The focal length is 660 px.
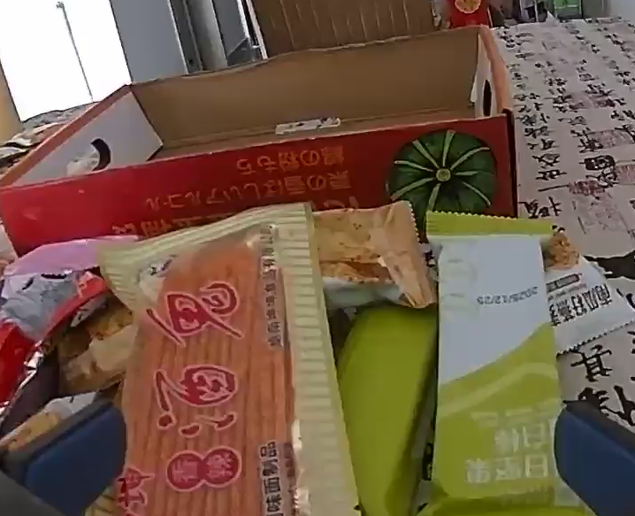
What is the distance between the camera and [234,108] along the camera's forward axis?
574 millimetres

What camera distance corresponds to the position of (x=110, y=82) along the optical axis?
9.510ft

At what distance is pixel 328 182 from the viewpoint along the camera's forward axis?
1.144 ft

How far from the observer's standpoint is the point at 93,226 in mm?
391

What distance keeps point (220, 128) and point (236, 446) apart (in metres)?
0.425

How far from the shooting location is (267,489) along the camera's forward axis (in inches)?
7.59

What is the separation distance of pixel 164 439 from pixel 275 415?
39 millimetres

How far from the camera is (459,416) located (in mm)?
212

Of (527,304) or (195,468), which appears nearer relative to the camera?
(195,468)

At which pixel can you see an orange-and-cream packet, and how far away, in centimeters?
(216, 394), 22.0 centimeters

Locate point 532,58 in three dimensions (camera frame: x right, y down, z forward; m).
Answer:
(0.224, -0.208, 0.640)

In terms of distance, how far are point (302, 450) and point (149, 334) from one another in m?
0.074

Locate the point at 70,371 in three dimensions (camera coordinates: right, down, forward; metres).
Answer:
(-0.109, 0.050, 0.274)

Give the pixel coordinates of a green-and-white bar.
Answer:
(495, 375)

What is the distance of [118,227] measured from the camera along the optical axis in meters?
0.387

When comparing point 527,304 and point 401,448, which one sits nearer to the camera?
point 401,448

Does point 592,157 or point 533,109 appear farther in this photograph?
point 533,109

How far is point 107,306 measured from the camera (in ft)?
0.923

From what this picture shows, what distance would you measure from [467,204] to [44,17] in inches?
116.99
